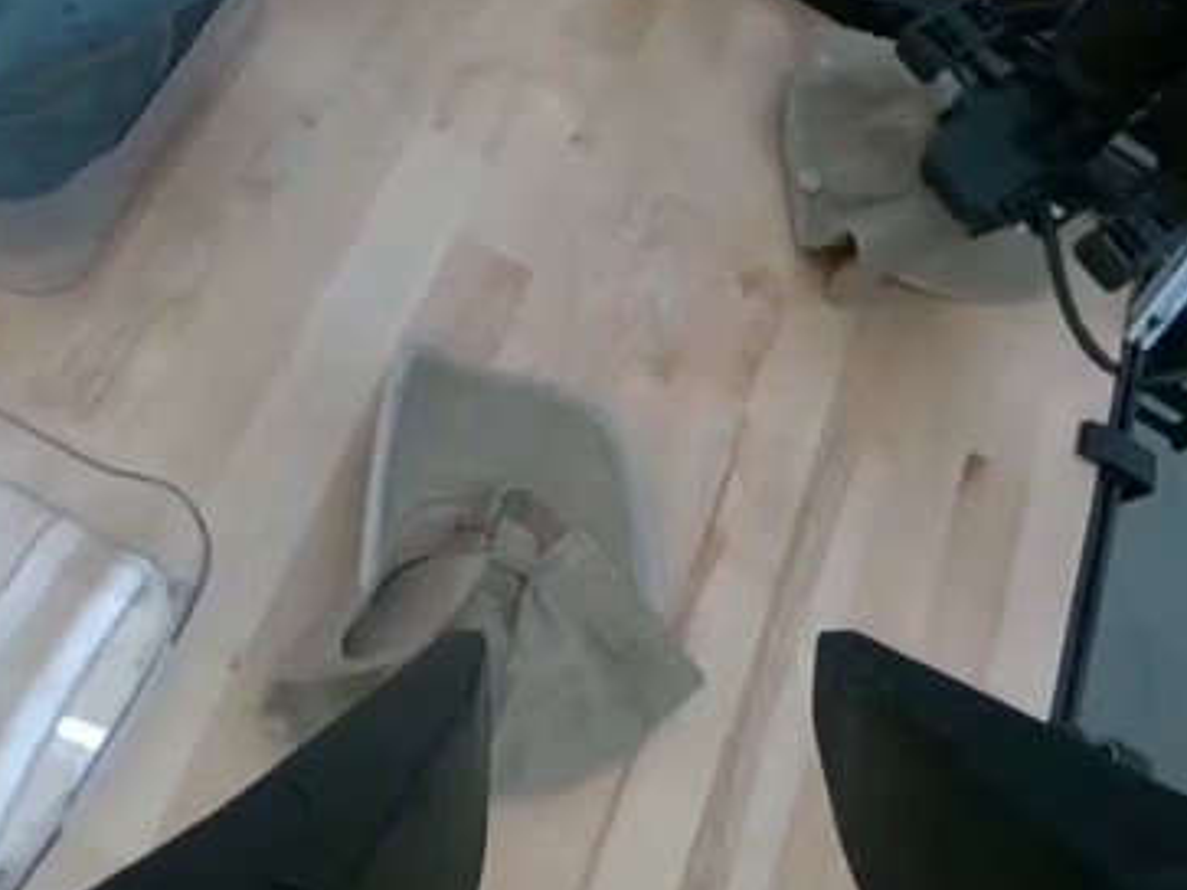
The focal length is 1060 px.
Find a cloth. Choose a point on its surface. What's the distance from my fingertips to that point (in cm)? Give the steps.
Where the fingertips would meet: pixel (640, 665), depth ≈ 11.0 cm
Cloth: pixel (864, 109), depth ≈ 64.6 cm
Ahead = object depth - fingertip depth = 64.6 - 11.0 = 53.6 cm
Right of the fingertips ≈ 18.8 cm
Down from the fingertips ≈ -24.5 cm
Total distance = √(ahead² + right² + down²) = √(53.6² + 18.8² + (-24.5)²) = 61.9 cm
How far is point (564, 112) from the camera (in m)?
0.61
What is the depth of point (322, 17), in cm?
58.5
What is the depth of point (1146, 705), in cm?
166.3
